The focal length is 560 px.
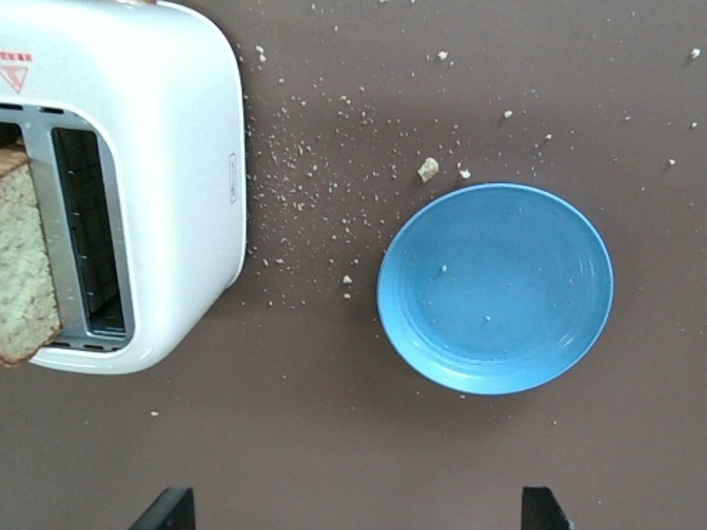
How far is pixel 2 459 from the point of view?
2.086ft

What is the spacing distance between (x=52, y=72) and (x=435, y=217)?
0.27 meters

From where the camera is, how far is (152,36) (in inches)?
12.69

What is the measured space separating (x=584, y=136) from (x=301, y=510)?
0.49 m

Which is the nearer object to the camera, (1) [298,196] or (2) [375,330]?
(1) [298,196]

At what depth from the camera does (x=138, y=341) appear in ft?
1.15

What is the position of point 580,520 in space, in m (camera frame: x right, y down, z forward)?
(0.249, 0.281, 0.577)

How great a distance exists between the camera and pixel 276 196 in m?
0.47

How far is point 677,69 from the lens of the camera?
39.6cm

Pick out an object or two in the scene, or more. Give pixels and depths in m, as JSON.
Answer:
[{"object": "blue plate", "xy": [495, 290], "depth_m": 0.477}, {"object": "toaster", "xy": [148, 153], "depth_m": 0.311}]

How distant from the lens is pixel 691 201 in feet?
1.41

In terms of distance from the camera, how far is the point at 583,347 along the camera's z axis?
467 mm

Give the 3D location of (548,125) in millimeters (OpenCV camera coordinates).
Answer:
(152, -108, 424)

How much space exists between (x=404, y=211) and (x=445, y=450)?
26.0cm

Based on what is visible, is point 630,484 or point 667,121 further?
point 630,484

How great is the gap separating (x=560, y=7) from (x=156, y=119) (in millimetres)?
287

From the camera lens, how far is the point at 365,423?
55.9cm
